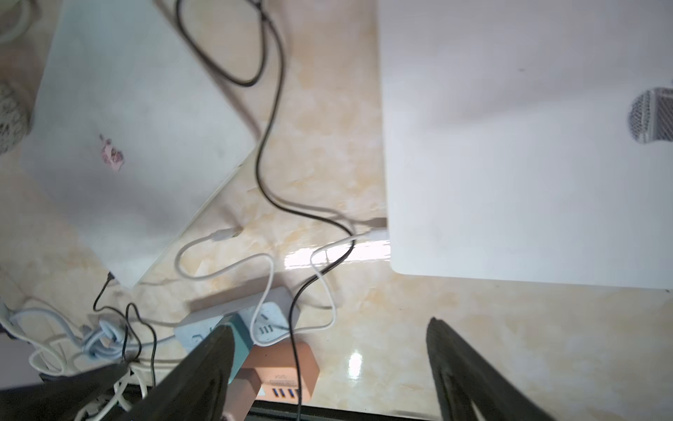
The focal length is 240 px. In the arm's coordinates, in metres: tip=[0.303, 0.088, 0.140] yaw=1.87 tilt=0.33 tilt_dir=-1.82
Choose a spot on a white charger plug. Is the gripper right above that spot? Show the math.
White charger plug: at (377, 233)
Where the gripper would land: (371, 221)
Offset right in the picture ≈ 0.005 m
Offset up in the picture ≈ -0.010 m
Picture right, in the arm's axes = (cos(yaw), sin(yaw)) = (cos(1.87), sin(1.87)) = (-0.295, 0.956)
Picture up, in the arm's axes = (-sin(yaw), cos(yaw)) = (-0.956, -0.295)
Move = offset right × picture right + offset up × picture up = 0.005 × (-0.295, 0.956) + (-0.010) × (-0.956, -0.295) = (0.008, 0.008) m
Goal = tip + move = (0.303, 0.088) + (0.008, 0.008) = (0.311, 0.096) m
Length of the move = √(0.008² + 0.008²) = 0.011 m
Lined up (within 0.02 m)? 0.011 < 0.02, so yes
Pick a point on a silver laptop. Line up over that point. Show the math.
Silver laptop: at (127, 127)
Where the gripper would land: (371, 221)
Offset right in the picture ≈ -0.252 m
Offset up in the picture ≈ 0.075 m
Picture right, in the arm's axes = (cos(yaw), sin(yaw)) = (cos(1.87), sin(1.87)) = (-0.295, 0.956)
Picture up, in the arm's axes = (-sin(yaw), cos(yaw)) = (-0.956, -0.295)
Move = offset right × picture right + offset up × picture up = -0.252 × (-0.295, 0.956) + 0.075 × (-0.956, -0.295) = (0.003, -0.263) m
Goal = tip + move = (0.303, 0.088) + (0.003, -0.263) = (0.306, -0.175) m
Length of the move = √(0.003² + (-0.263)²) = 0.263 m
Lined up before the move (within 0.02 m)? 0.263 ≥ 0.02, so no
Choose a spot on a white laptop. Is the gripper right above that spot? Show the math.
White laptop: at (510, 146)
Where the gripper would land: (371, 221)
Offset right in the picture ≈ 0.092 m
Offset up in the picture ≈ 0.066 m
Picture right, in the arm's axes = (cos(yaw), sin(yaw)) = (cos(1.87), sin(1.87)) = (-0.295, 0.956)
Picture up, in the arm's axes = (-sin(yaw), cos(yaw)) = (-0.956, -0.295)
Move = offset right × picture right + offset up × picture up = 0.092 × (-0.295, 0.956) + 0.066 × (-0.956, -0.295) = (-0.090, 0.068) m
Goal = tip + move = (0.303, 0.088) + (-0.090, 0.068) = (0.213, 0.156) m
Length of the move = √((-0.090)² + 0.068²) = 0.113 m
Lined up (within 0.02 m)? 0.113 ≥ 0.02, so no
